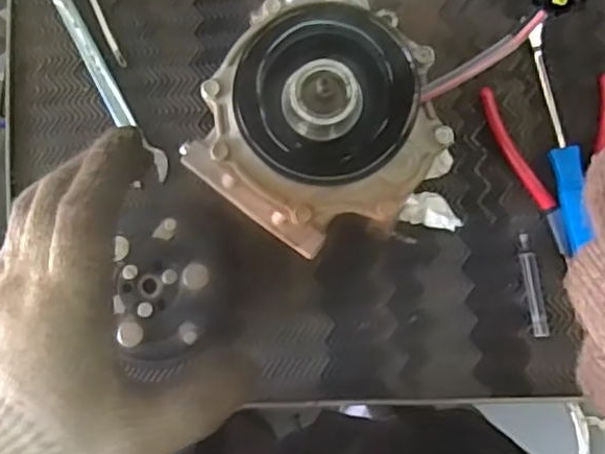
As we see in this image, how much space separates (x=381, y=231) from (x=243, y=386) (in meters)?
0.236

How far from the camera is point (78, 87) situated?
539 mm

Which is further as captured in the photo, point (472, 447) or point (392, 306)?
point (392, 306)

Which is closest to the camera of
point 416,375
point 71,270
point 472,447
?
point 71,270

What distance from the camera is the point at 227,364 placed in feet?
1.034

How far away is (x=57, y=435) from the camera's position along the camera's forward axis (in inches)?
11.31

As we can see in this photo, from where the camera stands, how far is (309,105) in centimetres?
36.7

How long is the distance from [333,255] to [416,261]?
0.061m

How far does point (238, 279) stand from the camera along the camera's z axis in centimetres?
53.7

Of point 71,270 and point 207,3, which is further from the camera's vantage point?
point 207,3

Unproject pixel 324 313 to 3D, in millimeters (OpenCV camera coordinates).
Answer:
(15, 64, 539)

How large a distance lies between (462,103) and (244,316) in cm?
23.4

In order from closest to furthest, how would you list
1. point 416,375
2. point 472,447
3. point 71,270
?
point 71,270 < point 472,447 < point 416,375

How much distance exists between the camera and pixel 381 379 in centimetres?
53.7

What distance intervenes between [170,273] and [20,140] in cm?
17.4

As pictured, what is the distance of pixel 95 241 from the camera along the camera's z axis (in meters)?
0.293

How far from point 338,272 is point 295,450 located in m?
0.138

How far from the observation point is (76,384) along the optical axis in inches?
11.19

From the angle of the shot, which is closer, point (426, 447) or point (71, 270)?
point (71, 270)

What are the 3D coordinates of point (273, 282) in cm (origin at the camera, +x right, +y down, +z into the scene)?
(-2.3, 4.2, 53.7)

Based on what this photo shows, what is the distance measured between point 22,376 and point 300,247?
19.4 centimetres

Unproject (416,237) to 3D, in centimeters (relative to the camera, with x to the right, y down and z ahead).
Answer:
(8.2, 0.7, 53.0)

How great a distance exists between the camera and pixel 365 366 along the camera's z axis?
0.539 metres
